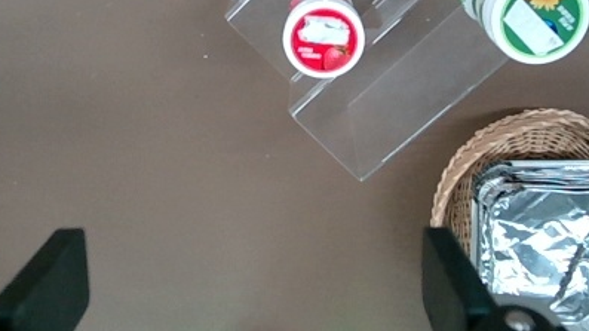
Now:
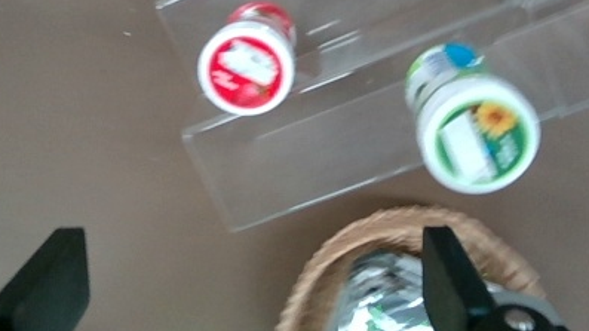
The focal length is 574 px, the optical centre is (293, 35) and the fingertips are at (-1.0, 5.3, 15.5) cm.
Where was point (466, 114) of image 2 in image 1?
out of view
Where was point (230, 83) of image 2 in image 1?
[315, 54]
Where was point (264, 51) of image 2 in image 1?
[333, 16]
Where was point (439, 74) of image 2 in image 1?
out of view
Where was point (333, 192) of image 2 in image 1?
[434, 116]
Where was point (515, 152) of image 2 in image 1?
[574, 13]
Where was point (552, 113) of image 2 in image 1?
out of view
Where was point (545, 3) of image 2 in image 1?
out of view
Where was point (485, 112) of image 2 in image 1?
out of view
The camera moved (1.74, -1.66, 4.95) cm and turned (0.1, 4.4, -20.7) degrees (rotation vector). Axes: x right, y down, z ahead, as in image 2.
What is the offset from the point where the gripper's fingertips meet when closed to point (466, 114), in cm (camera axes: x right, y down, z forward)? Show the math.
In image 1: out of view, so can't triangulate
Depth ≈ 26.9 cm
Right of the camera = (x - centre x) × depth / focal length = (466 - 293) × 26.9 / 574 = 8.1 cm
Down from the camera = (y - centre y) × depth / focal length = (114 - 35) × 26.9 / 574 = 3.7 cm
Offset = (right, down, depth) - fingertips = (8.1, 3.7, 26.9) - (-1.0, 5.3, 15.5) = (9.1, -1.6, 11.4) cm
Between the fingers? no
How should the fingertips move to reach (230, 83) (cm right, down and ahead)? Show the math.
In image 1: (315, 54)
Lens distortion: small
With the camera's turn undone = (315, 54) rotated by (-0.1, -4.4, 20.7) degrees = (264, 54)
Shift in x = 264 - 230 = 34 px
Pixels from centre = 264 - 293 = -29 px
Depth = (focal length × move right - pixels from centre × move ahead) / shift = (574 × 1.74 - (-29) × 4.95) / 34 = (998.76 - (-143.55)) / 34 = 1142.31 / 34 = 33.6 cm
Right of the camera = (x - centre x) × depth / focal length = (230 - 293) × 33.6 / 574 = -3.7 cm
Down from the camera = (y - centre y) × depth / focal length = (83 - 35) × 33.6 / 574 = 2.8 cm
Offset = (right, down, depth) - fingertips = (-3.7, 2.8, 33.6) - (-1.0, 5.3, 15.5) = (-2.7, -2.5, 18.1) cm
Between the fingers? no
